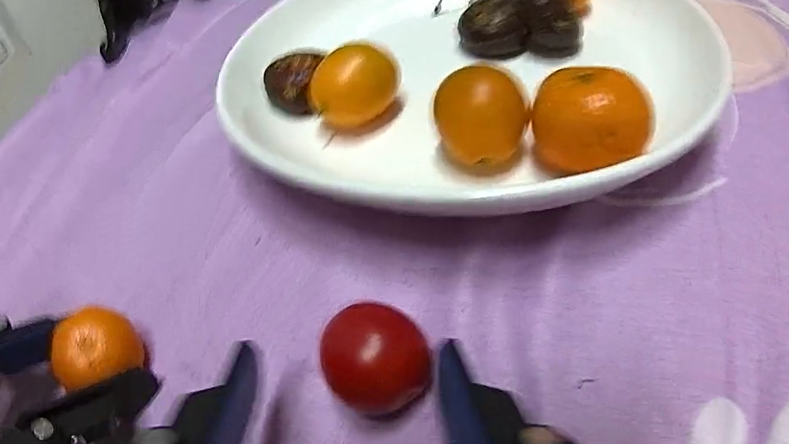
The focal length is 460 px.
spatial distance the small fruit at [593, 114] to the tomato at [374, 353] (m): 0.10
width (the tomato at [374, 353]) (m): 0.03
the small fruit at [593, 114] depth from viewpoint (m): 0.13
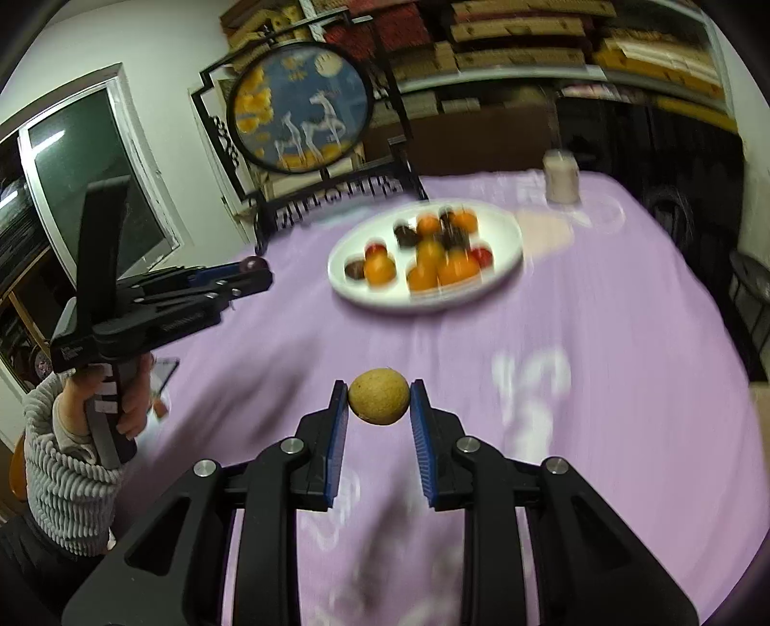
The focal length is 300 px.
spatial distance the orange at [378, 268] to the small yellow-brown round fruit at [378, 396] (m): 0.25
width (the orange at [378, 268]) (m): 0.04
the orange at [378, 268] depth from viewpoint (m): 0.35
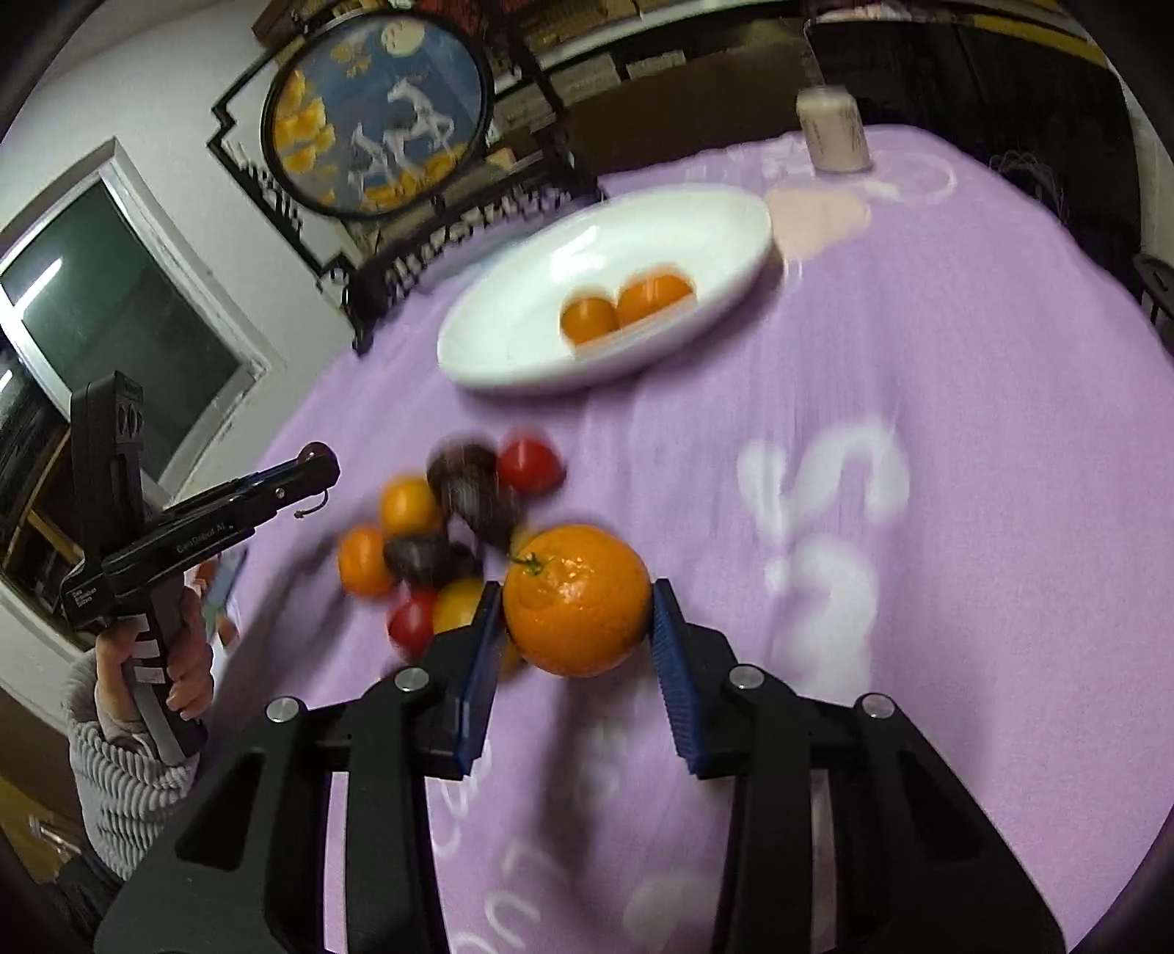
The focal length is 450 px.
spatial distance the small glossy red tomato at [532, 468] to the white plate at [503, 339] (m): 0.17
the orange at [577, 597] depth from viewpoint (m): 0.10
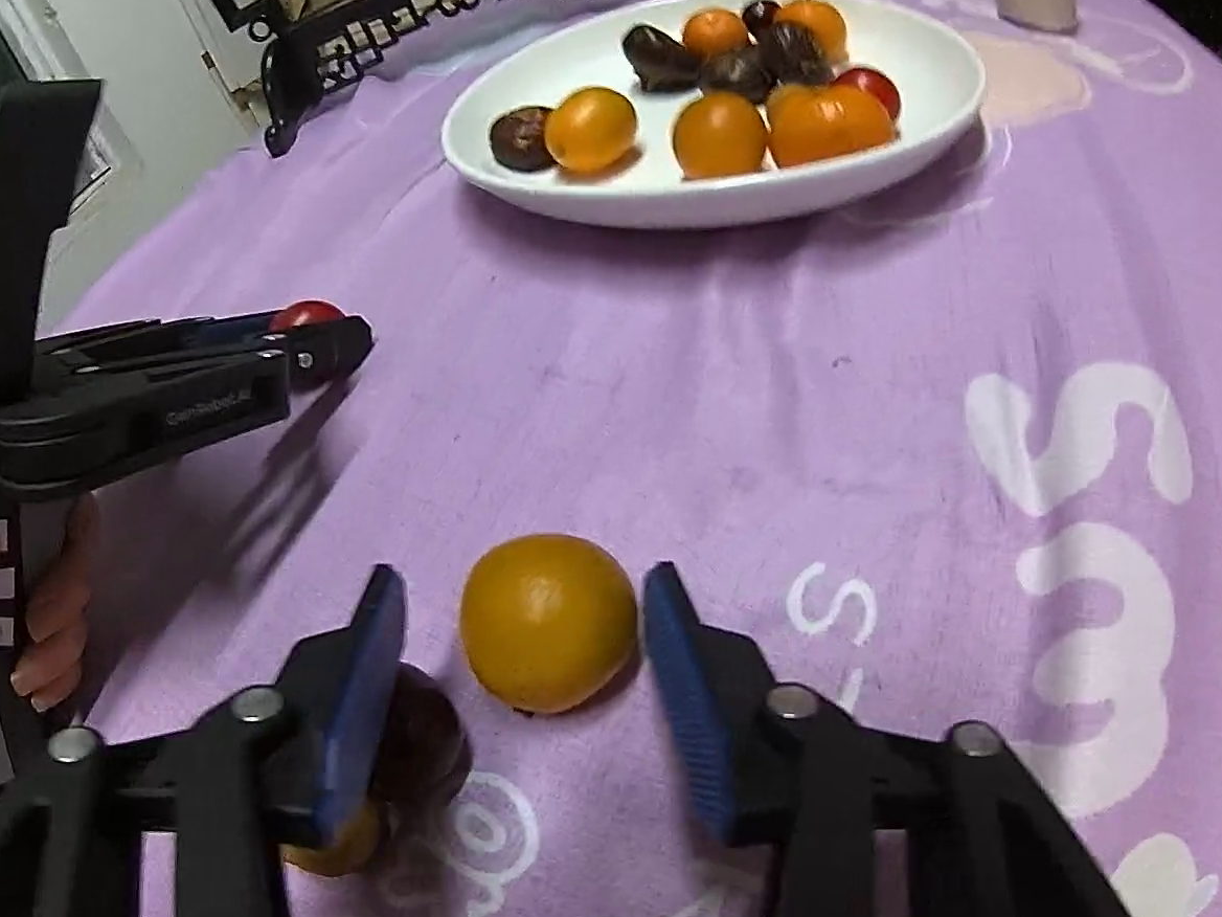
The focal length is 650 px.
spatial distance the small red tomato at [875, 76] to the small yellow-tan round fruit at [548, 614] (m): 0.23
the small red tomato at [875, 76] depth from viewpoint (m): 0.20
